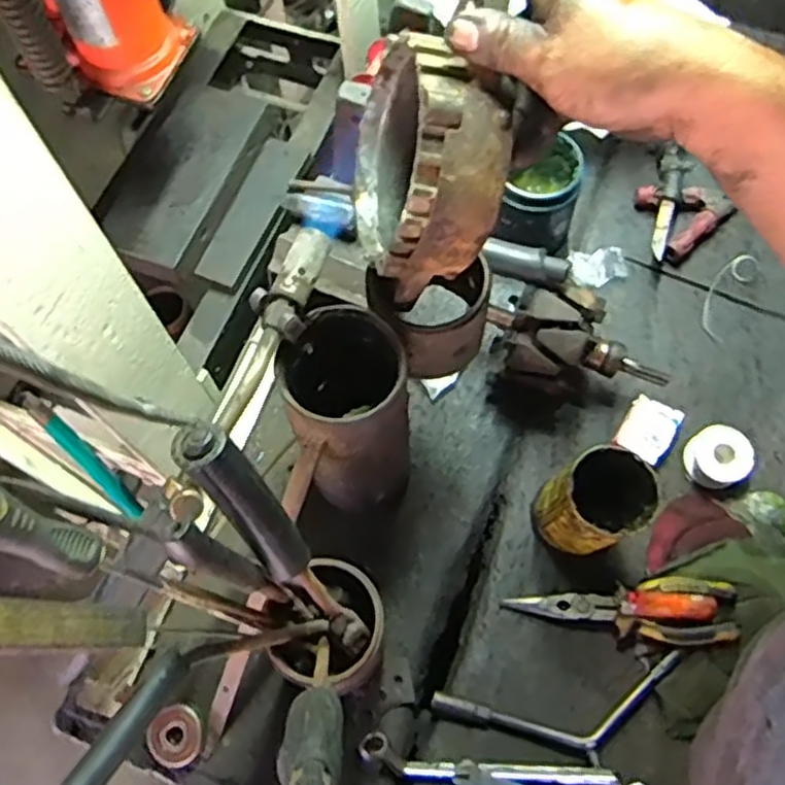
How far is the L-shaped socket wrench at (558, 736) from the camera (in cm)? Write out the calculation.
Edges: (429, 704), (680, 662)
Real size across the view ≈ 21.0 cm
Size in the image = √((680 − 429)² + (704 − 662)²) = 254 px
Focal length ≈ 740 px
Distance from the camera = focal length × real size / size in the image = 740 × 21.0 / 254 = 61.2 cm
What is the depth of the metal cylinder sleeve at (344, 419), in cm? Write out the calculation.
Edges: (324, 305), (374, 507)
Real size across the view ≈ 16.5 cm
Size in the image = √((374 − 324)² + (507 − 305)²) = 208 px
Distance from the camera = focal length × real size / size in the image = 740 × 16.5 / 208 = 58.7 cm
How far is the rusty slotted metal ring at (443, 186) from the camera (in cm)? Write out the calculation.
Edges: (440, 36), (403, 306)
Real size across the view ≈ 17.4 cm
Size in the image = √((440 − 403)² + (306 − 36)²) = 273 px
Distance from the camera = focal length × real size / size in the image = 740 × 17.4 / 273 = 47.2 cm
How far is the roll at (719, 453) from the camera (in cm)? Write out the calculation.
Edges: (682, 456), (755, 456)
Real size across the view ≈ 6.8 cm
Size in the image = 755 − 682 = 73 px
Distance from the camera = focal length × real size / size in the image = 740 × 6.8 / 73 = 68.9 cm
